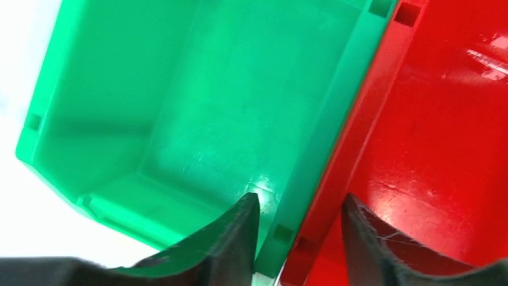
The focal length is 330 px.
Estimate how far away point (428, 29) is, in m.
0.184
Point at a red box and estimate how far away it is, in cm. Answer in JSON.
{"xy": [481, 155], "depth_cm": 19.0}
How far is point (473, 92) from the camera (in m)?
0.186
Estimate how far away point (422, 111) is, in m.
0.189
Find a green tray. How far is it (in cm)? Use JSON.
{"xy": [204, 68], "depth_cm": 19.9}
